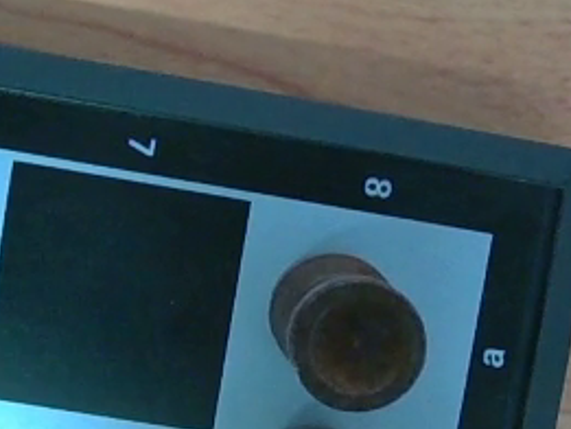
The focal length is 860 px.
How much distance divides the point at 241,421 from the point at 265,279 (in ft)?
0.064

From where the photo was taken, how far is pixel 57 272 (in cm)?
11.4

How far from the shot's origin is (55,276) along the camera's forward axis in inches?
4.48

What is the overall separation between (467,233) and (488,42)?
1.34 inches

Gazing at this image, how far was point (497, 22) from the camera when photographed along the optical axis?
0.132 metres

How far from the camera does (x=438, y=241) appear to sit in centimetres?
11.5

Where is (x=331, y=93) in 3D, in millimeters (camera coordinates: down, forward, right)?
(-18, 132, 7)

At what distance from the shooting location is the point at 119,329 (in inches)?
4.49

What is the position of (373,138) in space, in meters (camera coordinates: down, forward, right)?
(-0.010, 0.115, 0.012)

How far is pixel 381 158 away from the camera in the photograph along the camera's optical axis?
115 millimetres

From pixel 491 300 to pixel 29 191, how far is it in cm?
6.3

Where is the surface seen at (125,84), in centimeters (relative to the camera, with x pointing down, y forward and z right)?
(-1.7, 11.4, -2.1)

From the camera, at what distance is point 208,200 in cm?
11.4

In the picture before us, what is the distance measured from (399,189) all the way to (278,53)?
0.101 feet

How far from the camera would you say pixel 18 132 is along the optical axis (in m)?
0.114

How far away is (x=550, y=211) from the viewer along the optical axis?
0.380 ft

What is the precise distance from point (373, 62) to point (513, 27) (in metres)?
0.022
